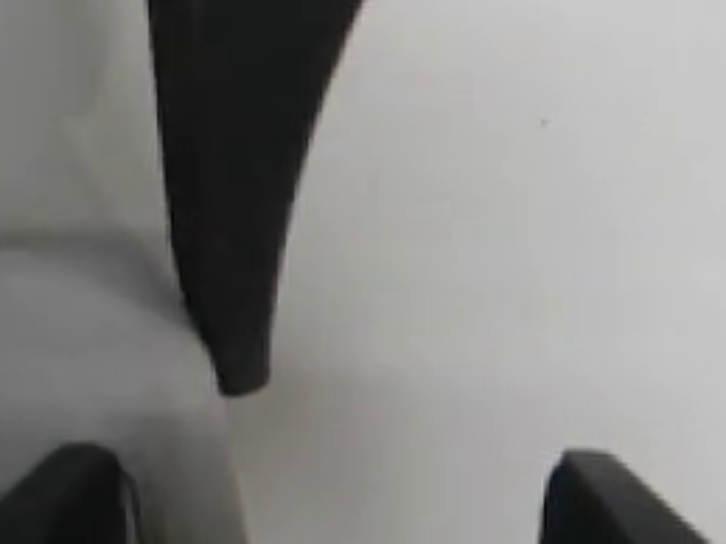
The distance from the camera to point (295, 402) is 6.8 inches.
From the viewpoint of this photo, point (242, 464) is 6.7 inches away.
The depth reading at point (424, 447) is 6.9 inches.
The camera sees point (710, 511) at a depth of 7.1 inches.
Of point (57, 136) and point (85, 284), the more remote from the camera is point (57, 136).
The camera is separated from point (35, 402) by 5.4 inches.
